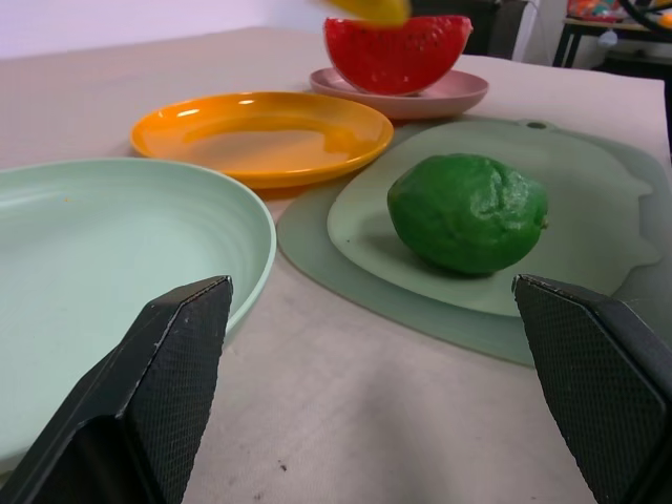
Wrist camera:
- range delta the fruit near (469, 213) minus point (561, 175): -130 mm
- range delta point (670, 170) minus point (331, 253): 113 mm
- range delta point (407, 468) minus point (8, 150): -182 mm
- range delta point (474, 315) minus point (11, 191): -59 mm
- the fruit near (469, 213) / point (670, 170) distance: 261 mm
